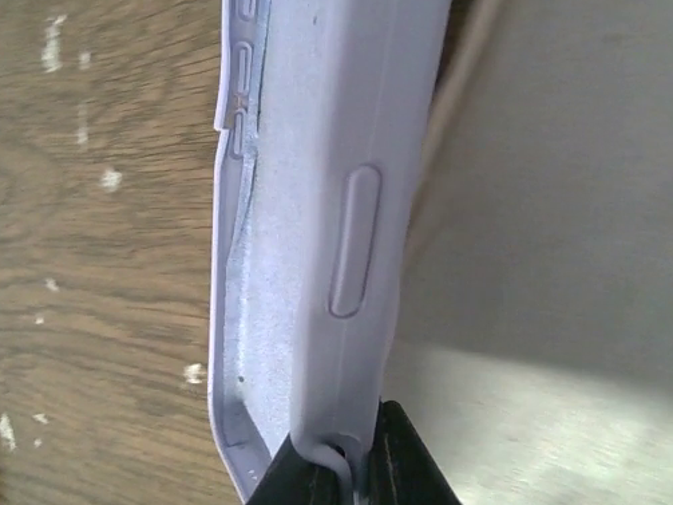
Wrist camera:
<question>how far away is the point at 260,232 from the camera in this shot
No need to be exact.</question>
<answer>About 0.12 metres.</answer>
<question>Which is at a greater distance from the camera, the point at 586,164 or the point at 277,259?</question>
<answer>The point at 277,259.</answer>
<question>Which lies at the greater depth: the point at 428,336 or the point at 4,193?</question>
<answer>The point at 4,193.</answer>
